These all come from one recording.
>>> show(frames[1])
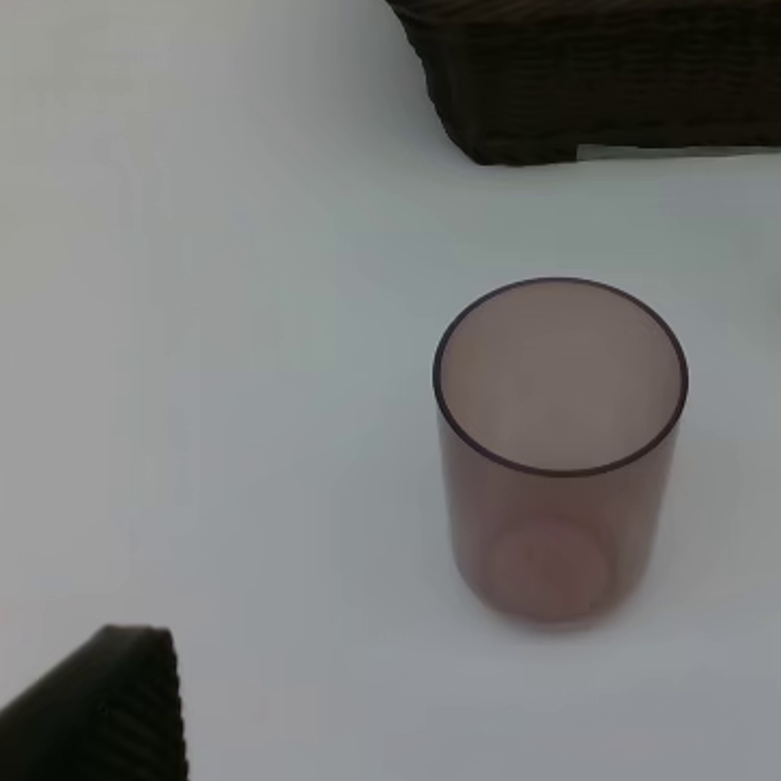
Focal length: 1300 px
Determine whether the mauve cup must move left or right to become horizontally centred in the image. left
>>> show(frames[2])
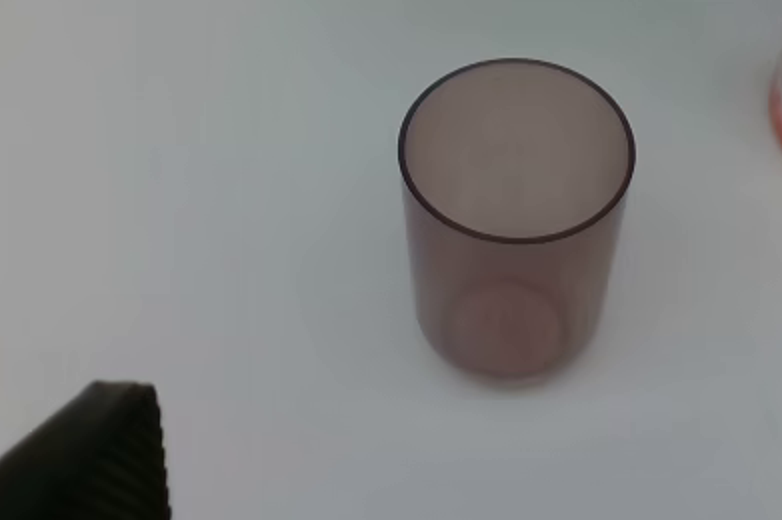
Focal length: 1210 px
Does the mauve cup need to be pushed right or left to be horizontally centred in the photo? left
